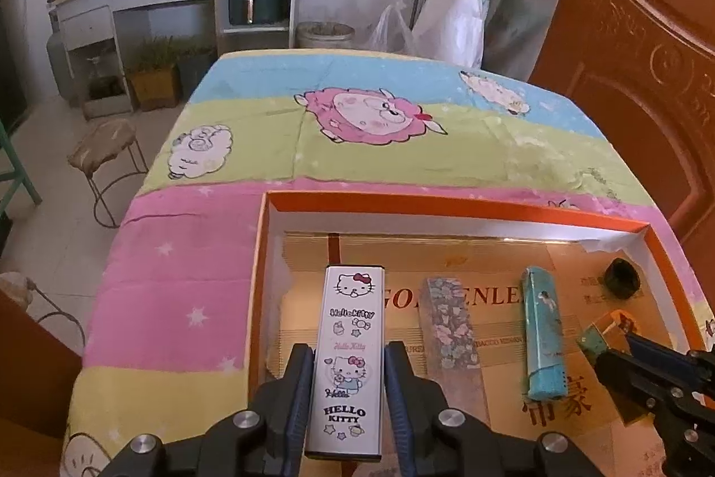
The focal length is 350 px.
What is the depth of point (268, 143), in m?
0.248
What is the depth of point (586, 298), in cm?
18.8
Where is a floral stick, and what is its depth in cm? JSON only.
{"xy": [447, 324], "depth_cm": 14.8}
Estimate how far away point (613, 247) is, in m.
0.217
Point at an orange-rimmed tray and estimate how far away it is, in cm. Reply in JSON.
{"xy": [466, 202], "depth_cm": 18.3}
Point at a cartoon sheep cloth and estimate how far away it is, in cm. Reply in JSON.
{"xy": [370, 119], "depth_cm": 28.2}
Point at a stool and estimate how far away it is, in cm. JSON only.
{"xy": [104, 147], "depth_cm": 80.3}
